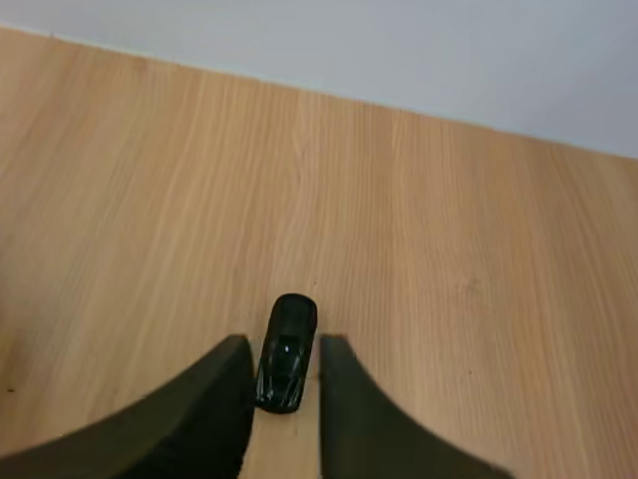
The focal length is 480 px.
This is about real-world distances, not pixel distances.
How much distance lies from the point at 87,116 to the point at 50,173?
0.180ft

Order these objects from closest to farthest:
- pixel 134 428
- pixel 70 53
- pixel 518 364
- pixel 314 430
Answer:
pixel 134 428, pixel 314 430, pixel 518 364, pixel 70 53

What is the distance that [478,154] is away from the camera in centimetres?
40.3

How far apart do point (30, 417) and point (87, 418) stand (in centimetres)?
2.7

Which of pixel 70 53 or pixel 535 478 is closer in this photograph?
pixel 535 478

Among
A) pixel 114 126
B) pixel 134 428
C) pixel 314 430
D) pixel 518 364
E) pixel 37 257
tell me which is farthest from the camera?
pixel 114 126

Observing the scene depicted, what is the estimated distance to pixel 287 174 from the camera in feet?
1.164

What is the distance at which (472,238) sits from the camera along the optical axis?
1.166 feet

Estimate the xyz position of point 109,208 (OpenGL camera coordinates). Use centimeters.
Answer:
(-13.6, 2.0, -31.4)

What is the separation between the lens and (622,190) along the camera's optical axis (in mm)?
415

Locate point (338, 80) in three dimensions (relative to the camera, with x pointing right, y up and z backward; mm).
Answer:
(17, 133, -392)

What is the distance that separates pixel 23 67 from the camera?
0.361 meters

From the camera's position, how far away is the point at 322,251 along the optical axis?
1.070ft

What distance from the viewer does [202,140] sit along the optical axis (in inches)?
14.05

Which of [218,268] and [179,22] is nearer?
[218,268]

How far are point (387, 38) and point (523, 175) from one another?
0.541 feet

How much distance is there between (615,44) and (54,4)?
42.2 cm

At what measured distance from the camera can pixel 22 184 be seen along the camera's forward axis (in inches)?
12.27

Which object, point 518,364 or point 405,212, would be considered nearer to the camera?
point 518,364

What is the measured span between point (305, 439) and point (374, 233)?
14.6 centimetres

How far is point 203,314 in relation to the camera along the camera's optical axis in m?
0.289

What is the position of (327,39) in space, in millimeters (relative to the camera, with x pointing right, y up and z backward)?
(7, 154, -360)

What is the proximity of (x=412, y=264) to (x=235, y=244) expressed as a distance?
0.123 m
